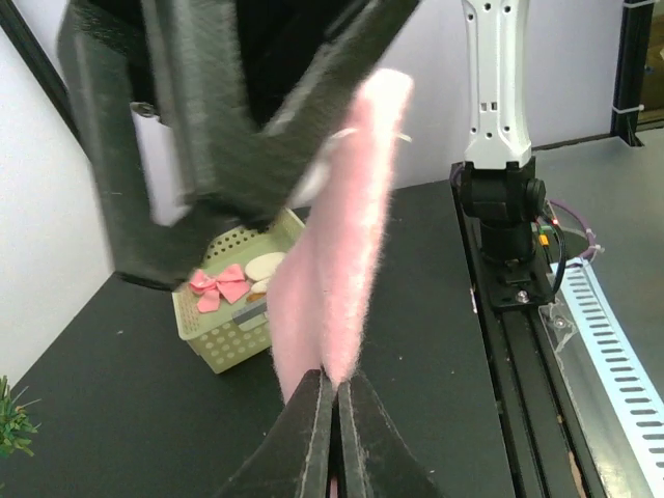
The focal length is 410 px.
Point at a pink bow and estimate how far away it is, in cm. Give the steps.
Location: (229, 285)
Endpoints: (197, 293), (244, 278)
Apparent size = √((244 - 197)² + (293 - 278)²) = 49 px
Physical size ≈ 8.2 cm
Distance = focal length × physical size / apparent size = 410 × 8.2 / 49 = 68.6 cm
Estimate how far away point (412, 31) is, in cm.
68.2
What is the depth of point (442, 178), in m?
0.84
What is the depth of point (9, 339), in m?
0.67
